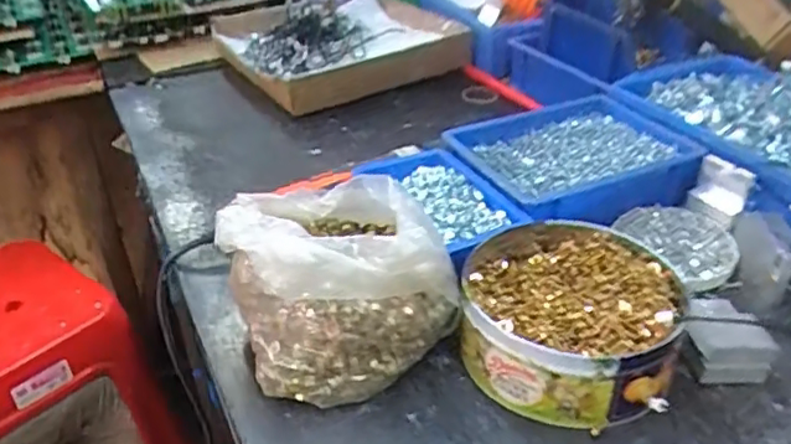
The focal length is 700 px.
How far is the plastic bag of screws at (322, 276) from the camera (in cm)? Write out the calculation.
Edge pixels: (231, 290), (458, 290)
Physical size: about 16.2 cm
Apparent size = 458 - 231 = 227 px
Depth = focal length * physical size / apparent size = 700 * 16.2 / 227 = 50.0 cm
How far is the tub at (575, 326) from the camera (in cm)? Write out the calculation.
Edge pixels: (461, 323), (685, 325)
Physical size: about 15.7 cm
Apparent size = sqrt((685 - 461)^2 + (325 - 323)^2) = 224 px
Depth = focal length * physical size / apparent size = 700 * 15.7 / 224 = 49.1 cm
